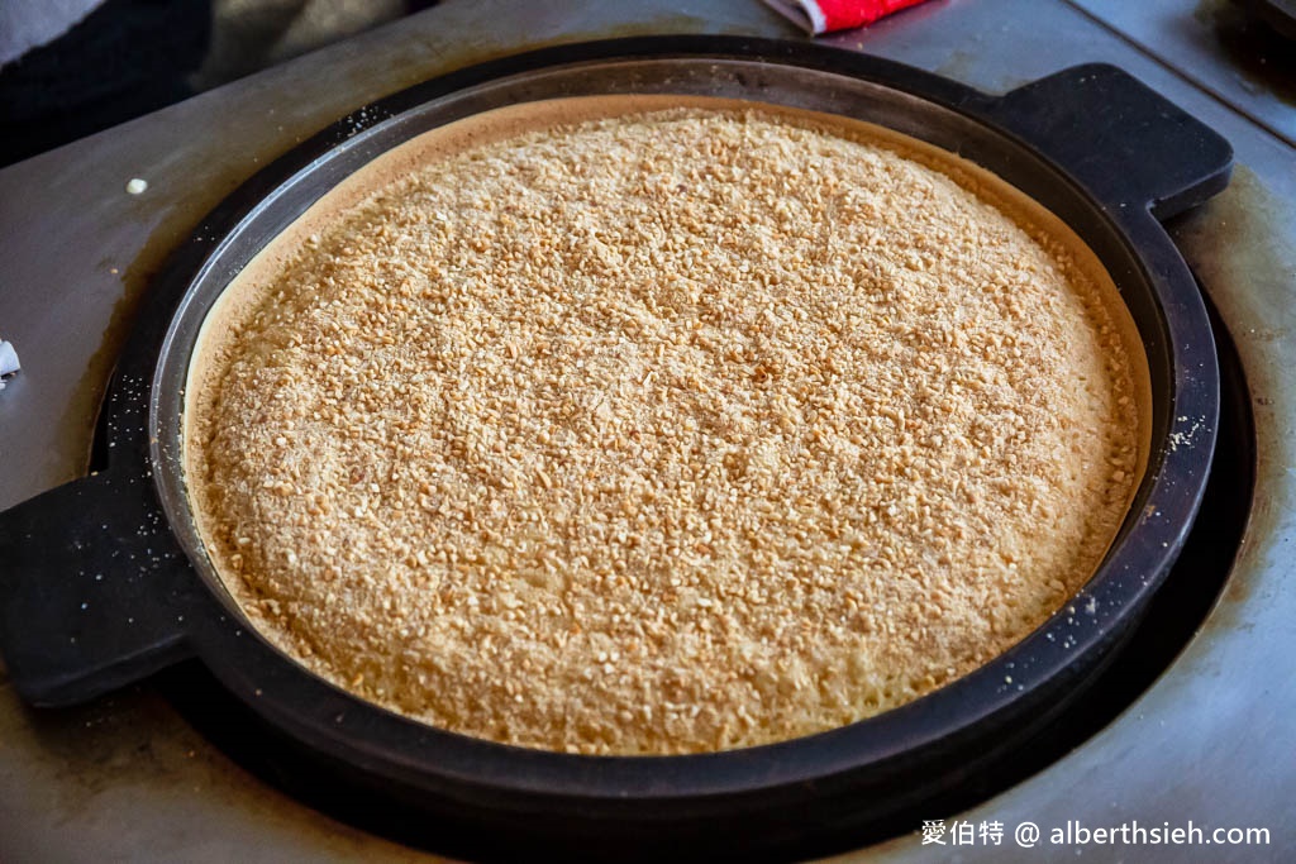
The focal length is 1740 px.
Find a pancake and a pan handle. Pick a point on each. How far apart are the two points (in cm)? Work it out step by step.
Pancake: at (665, 426), depth ≈ 41.8 cm
Pan handle: at (1119, 139), depth ≈ 46.9 cm
Difference in the image plane ≈ 14.6 cm
Depth difference = 46.9 - 41.8 = 5.1 cm
Distance = √(difference in the image plane² + depth difference²) = √(14.6² + 5.1²) = 15.5 cm
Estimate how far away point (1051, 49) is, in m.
0.518
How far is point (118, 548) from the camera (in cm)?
39.4
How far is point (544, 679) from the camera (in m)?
0.375
